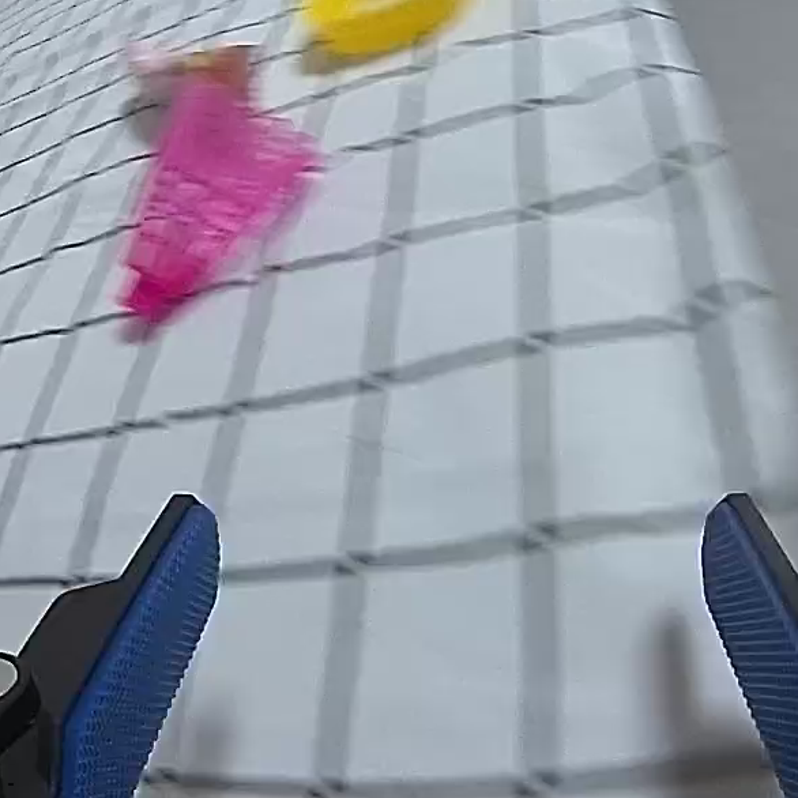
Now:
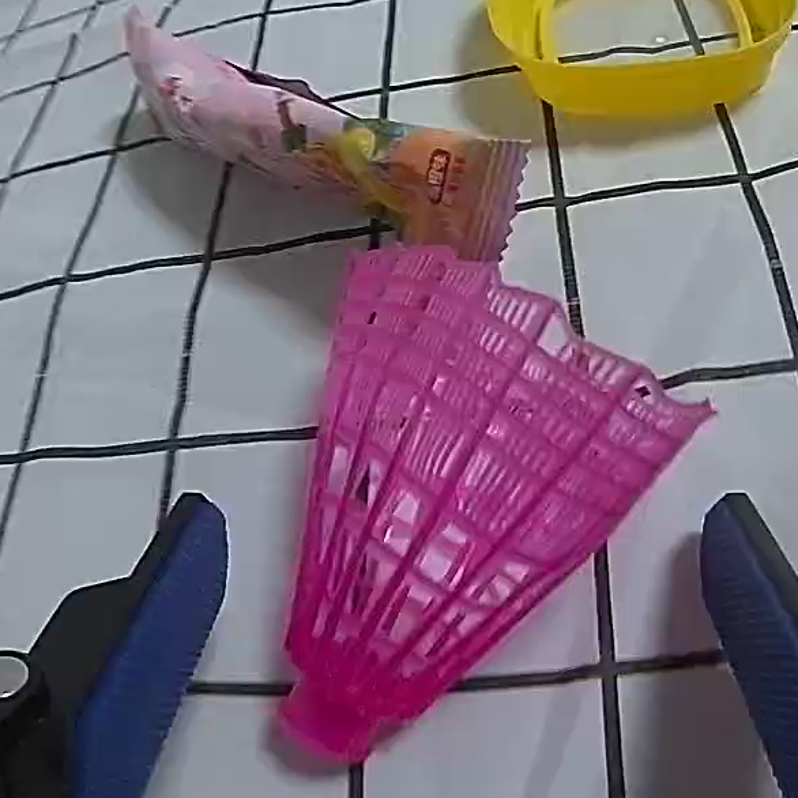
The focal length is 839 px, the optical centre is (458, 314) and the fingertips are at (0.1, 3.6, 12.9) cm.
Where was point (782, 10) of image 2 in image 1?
out of view
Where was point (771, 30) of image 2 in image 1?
out of view
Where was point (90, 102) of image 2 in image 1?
[116, 95]
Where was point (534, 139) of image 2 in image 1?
[332, 71]
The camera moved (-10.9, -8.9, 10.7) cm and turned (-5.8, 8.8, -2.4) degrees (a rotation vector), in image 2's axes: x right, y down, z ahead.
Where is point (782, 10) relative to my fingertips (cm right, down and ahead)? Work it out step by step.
Match in image 1: out of view, so can't triangulate
Depth ≈ 17.2 cm
Right of the camera ≈ 7.4 cm
Down from the camera ≈ -6.9 cm
From the fingertips = (right, down, depth) − fingertips = (7.4, -6.9, 17.2) − (0.1, 3.6, 12.9) = (7.3, -10.5, 4.3) cm
If I closed now, would that point be between the fingertips? no
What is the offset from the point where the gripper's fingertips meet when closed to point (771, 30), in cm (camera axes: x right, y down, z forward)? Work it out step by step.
Match in image 1: out of view, so can't triangulate
Depth ≈ 17.6 cm
Right of the camera ≈ 7.2 cm
Down from the camera ≈ -6.6 cm
From the fingertips = (right, down, depth) − fingertips = (7.2, -6.6, 17.6) − (0.1, 3.6, 12.9) = (7.1, -10.2, 4.7) cm
If I closed now, would that point be between the fingertips? no
